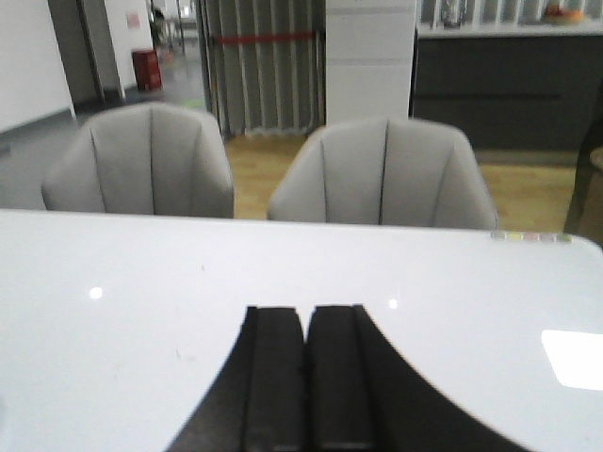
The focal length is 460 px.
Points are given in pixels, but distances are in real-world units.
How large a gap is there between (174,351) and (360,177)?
0.594 metres

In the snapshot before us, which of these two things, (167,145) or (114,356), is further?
(167,145)

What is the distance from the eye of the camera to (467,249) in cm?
83.6

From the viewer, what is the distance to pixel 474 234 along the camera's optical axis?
883 mm

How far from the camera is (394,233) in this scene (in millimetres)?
897

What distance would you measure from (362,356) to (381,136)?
98.5 centimetres

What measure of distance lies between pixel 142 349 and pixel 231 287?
169mm

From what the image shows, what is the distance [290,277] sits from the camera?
766 mm

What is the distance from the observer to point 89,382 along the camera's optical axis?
57.0 cm

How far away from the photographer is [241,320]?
0.661 m

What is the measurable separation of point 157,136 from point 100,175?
0.598ft

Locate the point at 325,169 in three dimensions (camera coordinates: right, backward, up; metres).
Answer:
(0.061, -1.047, 0.102)

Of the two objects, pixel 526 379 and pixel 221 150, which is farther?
pixel 221 150

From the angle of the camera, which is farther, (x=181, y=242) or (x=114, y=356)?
(x=181, y=242)

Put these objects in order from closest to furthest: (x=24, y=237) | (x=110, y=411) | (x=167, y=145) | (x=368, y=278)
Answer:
(x=110, y=411), (x=368, y=278), (x=24, y=237), (x=167, y=145)

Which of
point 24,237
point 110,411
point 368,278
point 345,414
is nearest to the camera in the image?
point 345,414

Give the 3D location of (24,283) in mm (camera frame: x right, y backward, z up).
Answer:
(-449, -768, -113)

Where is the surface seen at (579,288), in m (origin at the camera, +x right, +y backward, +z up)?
(0.434, -0.721, -0.113)

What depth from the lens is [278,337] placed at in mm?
102

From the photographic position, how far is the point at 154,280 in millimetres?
767

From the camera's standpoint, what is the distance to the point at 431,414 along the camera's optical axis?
0.077m

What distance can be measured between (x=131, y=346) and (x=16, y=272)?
32.1cm

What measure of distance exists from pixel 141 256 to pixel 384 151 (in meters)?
0.563
